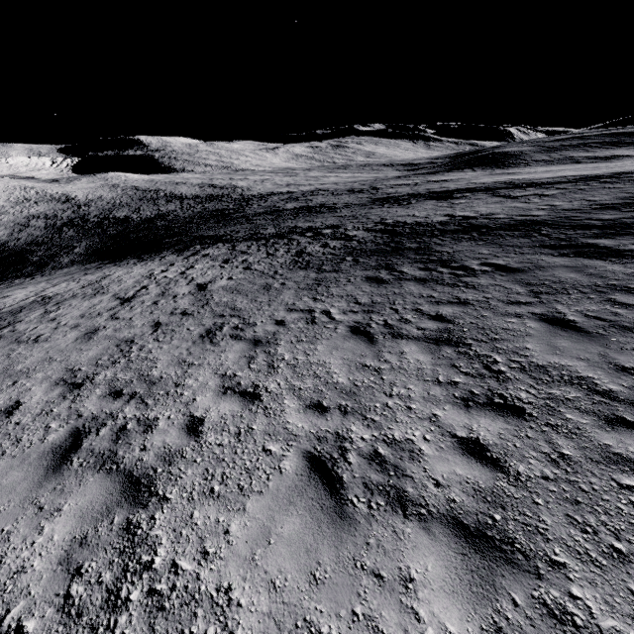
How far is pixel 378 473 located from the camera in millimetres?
3916

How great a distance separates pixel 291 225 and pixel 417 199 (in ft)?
40.3

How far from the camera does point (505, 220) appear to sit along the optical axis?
15.8 m

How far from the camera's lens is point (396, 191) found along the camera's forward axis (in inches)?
1673

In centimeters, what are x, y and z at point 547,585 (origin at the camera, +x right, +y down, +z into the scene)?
(195, 227, 268)

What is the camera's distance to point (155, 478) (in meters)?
4.20

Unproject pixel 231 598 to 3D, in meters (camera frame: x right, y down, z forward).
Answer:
(-0.77, 2.52, 2.84)

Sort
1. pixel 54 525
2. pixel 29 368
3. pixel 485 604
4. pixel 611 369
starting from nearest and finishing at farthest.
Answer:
pixel 485 604 → pixel 54 525 → pixel 611 369 → pixel 29 368

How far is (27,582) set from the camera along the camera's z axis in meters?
3.15

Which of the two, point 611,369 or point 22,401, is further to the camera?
point 22,401

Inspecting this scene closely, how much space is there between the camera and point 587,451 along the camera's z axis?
12.5ft

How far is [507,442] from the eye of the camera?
409cm

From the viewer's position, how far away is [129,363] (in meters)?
7.58

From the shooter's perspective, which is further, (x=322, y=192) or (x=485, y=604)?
(x=322, y=192)

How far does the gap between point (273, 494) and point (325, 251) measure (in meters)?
14.6

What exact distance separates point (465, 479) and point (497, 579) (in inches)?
39.6

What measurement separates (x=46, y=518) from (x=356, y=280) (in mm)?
9688

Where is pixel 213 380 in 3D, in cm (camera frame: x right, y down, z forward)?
(-208, 128, 636)

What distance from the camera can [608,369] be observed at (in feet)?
16.8

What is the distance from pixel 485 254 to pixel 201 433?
11238mm

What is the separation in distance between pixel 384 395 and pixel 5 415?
23.3 feet

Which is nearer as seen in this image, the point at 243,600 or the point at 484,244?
the point at 243,600

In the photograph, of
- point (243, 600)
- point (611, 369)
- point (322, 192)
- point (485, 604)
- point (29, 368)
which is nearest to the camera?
point (485, 604)
